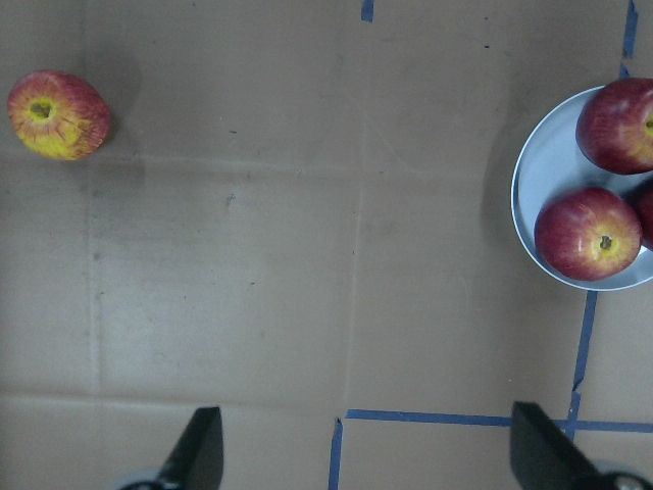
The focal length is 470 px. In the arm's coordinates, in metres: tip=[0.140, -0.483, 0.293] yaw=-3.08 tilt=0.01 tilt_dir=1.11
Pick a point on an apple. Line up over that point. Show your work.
Apple: pixel (59, 116)
Spot straight below the gripper: (343, 275)
Error right in the picture ≈ -0.220 m
Error up in the picture ≈ 0.139 m
Picture right, in the arm's axes = (cos(yaw), sin(yaw)) = (cos(-3.08), sin(-3.08)) = (-0.998, -0.062)
Picture up, in the arm's axes = (-sin(yaw), cos(yaw)) = (0.062, -0.998)
Move = error right × picture right + error up × picture up = -0.220 × (-0.998, -0.062) + 0.139 × (0.062, -0.998) = (0.228, -0.125) m
New position = tip + move = (0.140, -0.483) + (0.228, -0.125) = (0.368, -0.608) m
Length of the move = √(0.228² + (-0.125)²) = 0.260 m
Already lined up (within 0.02 m)? 0.260 ≥ 0.02, so no
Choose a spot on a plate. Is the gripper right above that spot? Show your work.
Plate: pixel (552, 165)
Spot straight below the gripper: (343, 275)
Error right in the picture ≈ 0.193 m
Error up in the picture ≈ 0.101 m
Picture right, in the arm's axes = (cos(yaw), sin(yaw)) = (cos(-3.08), sin(-3.08)) = (-0.998, -0.062)
Picture up, in the arm's axes = (-sin(yaw), cos(yaw)) = (0.062, -0.998)
Move = error right × picture right + error up × picture up = 0.193 × (-0.998, -0.062) + 0.101 × (0.062, -0.998) = (-0.186, -0.113) m
New position = tip + move = (0.140, -0.483) + (-0.186, -0.113) = (-0.046, -0.596) m
Length of the move = √((-0.186)² + (-0.113)²) = 0.218 m
Lined up (within 0.02 m)? 0.218 ≥ 0.02, so no
